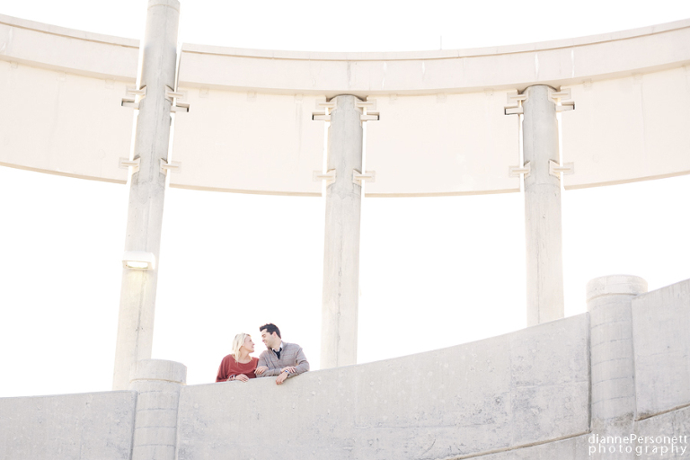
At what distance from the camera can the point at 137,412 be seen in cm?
1532

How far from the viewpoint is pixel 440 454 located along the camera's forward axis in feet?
47.1

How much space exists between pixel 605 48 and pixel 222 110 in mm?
10343

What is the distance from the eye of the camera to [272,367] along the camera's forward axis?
16250mm

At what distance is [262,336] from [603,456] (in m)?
5.85

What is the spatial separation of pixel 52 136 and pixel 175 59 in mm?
3895

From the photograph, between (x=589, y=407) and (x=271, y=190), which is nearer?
(x=589, y=407)

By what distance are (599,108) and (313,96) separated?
302 inches

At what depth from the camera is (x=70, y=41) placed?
87.0 ft

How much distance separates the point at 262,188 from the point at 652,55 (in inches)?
423

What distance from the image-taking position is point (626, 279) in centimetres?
1364

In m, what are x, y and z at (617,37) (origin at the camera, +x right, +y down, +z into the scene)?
(6.97, -4.92, 25.78)

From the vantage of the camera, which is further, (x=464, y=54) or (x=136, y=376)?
(x=464, y=54)

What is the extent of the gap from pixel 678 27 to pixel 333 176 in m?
9.41

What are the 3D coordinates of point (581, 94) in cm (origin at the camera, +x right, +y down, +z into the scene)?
(627, -358, 2672)

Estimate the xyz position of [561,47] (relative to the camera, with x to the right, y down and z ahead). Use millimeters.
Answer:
(5616, -4732, 26125)

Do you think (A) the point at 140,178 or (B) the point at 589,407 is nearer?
(B) the point at 589,407

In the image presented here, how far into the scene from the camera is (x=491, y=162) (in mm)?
27125

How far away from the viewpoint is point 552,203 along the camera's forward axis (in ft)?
83.1

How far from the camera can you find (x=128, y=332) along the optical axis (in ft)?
79.6

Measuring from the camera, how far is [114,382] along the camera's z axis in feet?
77.9

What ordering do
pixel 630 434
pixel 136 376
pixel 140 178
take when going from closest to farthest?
pixel 630 434 < pixel 136 376 < pixel 140 178

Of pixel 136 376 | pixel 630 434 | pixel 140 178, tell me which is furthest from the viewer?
pixel 140 178
